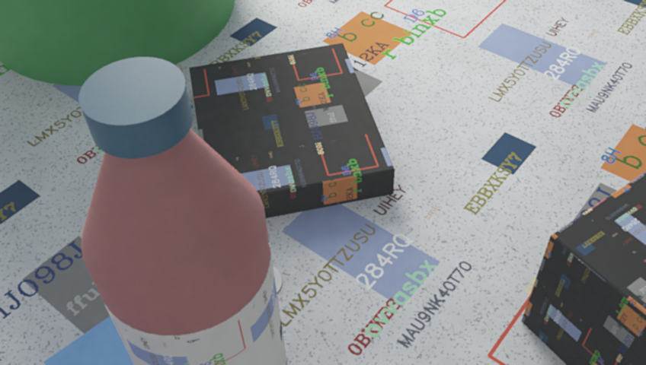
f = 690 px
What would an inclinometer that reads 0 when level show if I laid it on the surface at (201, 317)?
90 degrees
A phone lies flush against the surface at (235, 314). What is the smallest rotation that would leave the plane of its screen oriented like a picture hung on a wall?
1 degree
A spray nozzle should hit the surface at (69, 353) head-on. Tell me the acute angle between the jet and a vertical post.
0 degrees
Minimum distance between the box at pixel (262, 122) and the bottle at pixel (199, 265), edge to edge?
0.081 m
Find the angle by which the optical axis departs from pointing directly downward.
43 degrees
